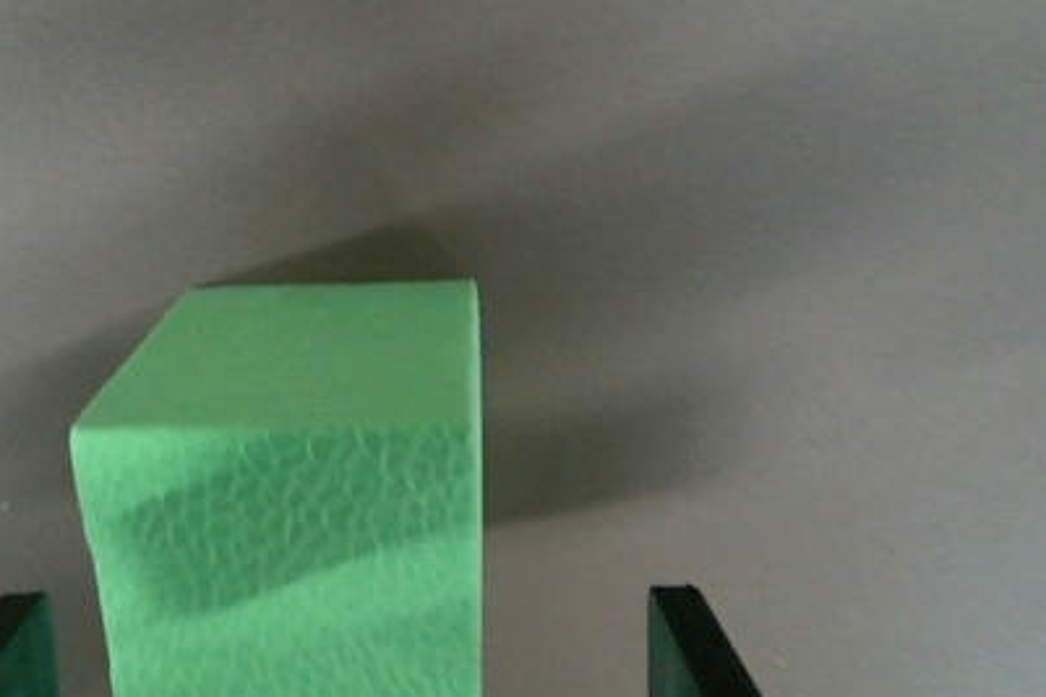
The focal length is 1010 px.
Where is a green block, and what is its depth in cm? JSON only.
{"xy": [277, 479], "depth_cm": 15.5}
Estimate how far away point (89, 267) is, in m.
0.205
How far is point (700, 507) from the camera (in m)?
0.218
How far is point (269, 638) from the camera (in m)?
0.165
